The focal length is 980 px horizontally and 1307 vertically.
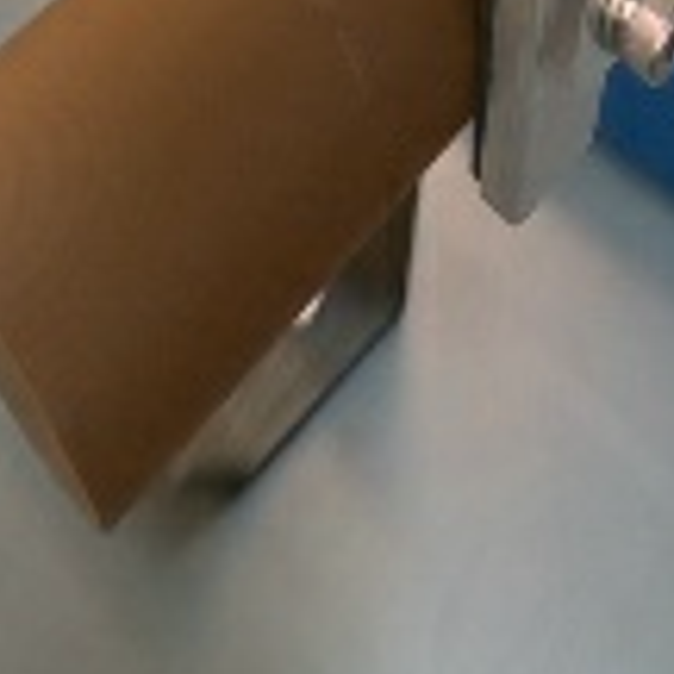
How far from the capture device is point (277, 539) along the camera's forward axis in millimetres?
326

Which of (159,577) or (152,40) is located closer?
(152,40)

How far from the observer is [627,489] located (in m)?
0.338

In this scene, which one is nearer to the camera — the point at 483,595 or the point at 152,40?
the point at 152,40

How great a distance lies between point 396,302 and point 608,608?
108 millimetres

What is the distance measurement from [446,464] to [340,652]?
6.2 centimetres

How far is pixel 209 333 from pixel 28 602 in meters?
0.233

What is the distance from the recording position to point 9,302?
95 mm

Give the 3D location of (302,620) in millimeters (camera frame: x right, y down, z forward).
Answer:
(-11, 67, 314)

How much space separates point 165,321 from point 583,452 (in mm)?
267

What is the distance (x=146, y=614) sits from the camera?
1.027 feet

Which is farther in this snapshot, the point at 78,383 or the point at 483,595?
the point at 483,595

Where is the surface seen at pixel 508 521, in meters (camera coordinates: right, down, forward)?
(0.058, 0.046, 0.332)

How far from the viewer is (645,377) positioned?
1.178 feet

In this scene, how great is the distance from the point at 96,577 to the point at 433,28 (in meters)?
0.239

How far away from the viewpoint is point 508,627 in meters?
0.316

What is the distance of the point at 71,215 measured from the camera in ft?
0.317

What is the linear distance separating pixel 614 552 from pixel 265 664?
0.119 meters

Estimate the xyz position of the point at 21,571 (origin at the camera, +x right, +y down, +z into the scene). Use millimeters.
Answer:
(-100, 55, 318)

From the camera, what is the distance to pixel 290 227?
10.7 cm

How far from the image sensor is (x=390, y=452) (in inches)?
13.44
